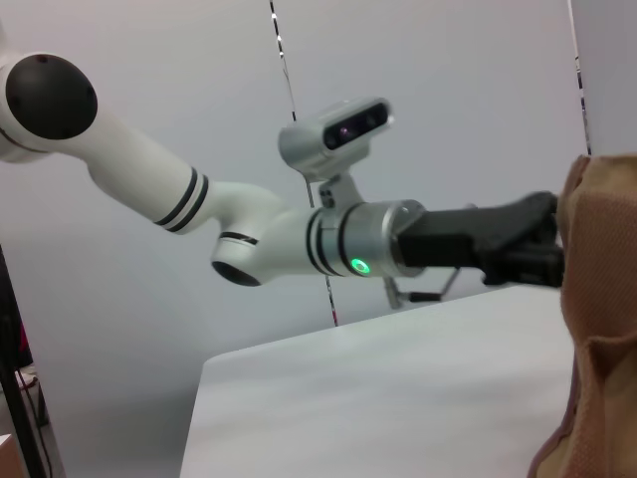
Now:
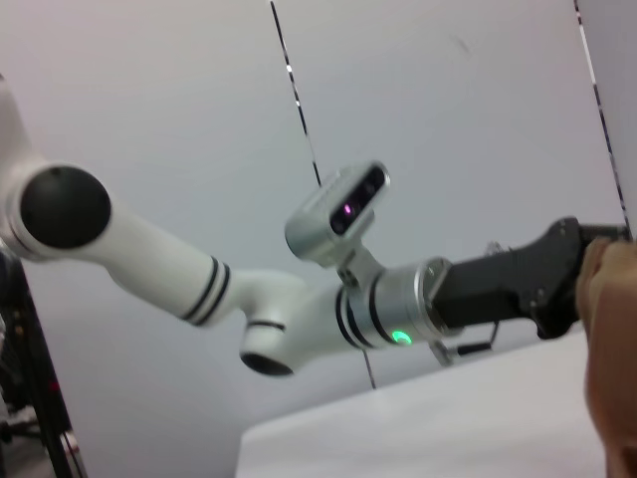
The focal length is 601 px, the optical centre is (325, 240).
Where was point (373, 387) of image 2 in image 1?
[336, 325]
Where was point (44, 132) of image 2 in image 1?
[9, 42]
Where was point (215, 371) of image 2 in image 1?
[180, 300]
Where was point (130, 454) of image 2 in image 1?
[90, 377]
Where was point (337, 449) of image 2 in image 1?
[300, 376]
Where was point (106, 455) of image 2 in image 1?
[66, 377]
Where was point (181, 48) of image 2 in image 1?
out of view
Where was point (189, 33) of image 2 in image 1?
out of view
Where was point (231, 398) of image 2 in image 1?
[195, 327]
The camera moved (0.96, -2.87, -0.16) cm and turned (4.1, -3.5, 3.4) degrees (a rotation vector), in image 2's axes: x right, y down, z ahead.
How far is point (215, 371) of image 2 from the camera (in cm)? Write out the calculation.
In image 1: (180, 300)
Lens distortion: small
Without the rotation = (180, 300) rotated by (-4.1, 3.5, -3.4) degrees = (222, 350)
Parallax in y = 350 - 371 = -21 px
Pixels from centre = 350 - 240 = 110 px
Depth = (focal length * move down - pixels from centre * move ahead) / parallax = (601 * (-2.87) - 110 * (-0.16)) / (-21) = (-1724.87 - (-17.6)) / (-21) = -1707.27 / (-21) = 81.3 cm
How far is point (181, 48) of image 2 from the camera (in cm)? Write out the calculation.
In image 1: out of view, so can't triangulate
Estimated depth: about 81.5 cm
